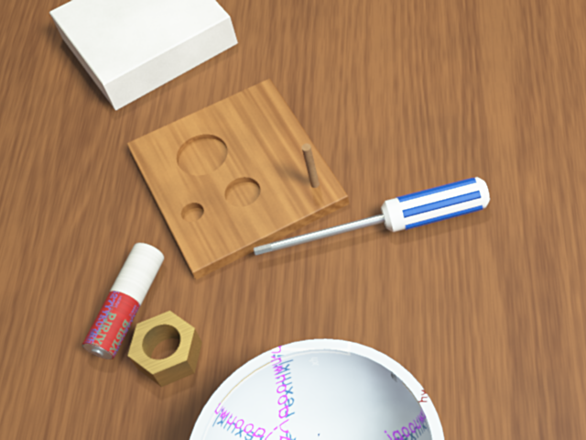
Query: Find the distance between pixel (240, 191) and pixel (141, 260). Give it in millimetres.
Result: 75
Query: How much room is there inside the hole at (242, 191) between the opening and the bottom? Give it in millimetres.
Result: 5
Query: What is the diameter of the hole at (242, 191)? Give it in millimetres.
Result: 22
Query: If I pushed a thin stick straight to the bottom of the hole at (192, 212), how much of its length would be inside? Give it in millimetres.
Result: 6
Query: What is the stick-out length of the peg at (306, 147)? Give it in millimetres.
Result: 36
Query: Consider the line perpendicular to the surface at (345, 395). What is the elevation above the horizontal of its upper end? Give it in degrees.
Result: 32
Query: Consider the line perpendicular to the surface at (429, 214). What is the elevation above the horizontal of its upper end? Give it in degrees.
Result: 22
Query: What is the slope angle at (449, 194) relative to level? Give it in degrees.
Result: 6
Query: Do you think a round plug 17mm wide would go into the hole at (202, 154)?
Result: yes
